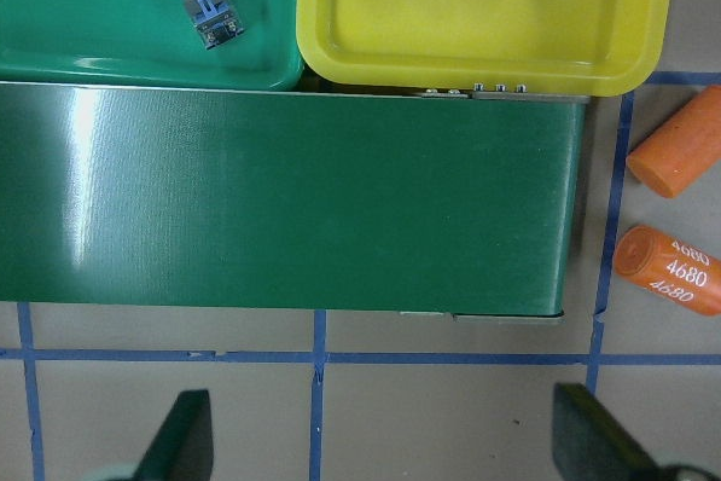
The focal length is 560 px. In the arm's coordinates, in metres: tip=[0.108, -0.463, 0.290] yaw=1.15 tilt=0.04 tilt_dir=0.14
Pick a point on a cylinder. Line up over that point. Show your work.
Cylinder: pixel (652, 260)
Going straight down, the gripper lands at: (348, 234)
Offset right in the picture ≈ 0.237 m
Offset up in the picture ≈ -0.035 m
Picture right, in the arm's axes = (cos(yaw), sin(yaw)) = (cos(1.15), sin(1.15)) = (0.408, 0.913)
Picture up, in the arm's axes = (-sin(yaw), cos(yaw)) = (-0.913, 0.408)
Move = offset right * picture right + offset up * picture up = 0.237 * (0.408, 0.913) + (-0.035) * (-0.913, 0.408) = (0.129, 0.202) m
Goal = tip + move = (0.108, -0.463) + (0.129, 0.202) = (0.237, -0.261) m
Length of the move = sqrt(0.129^2 + 0.202^2) = 0.240 m
Lined up before the move (within 0.02 m)? 0.240 >= 0.02, so no
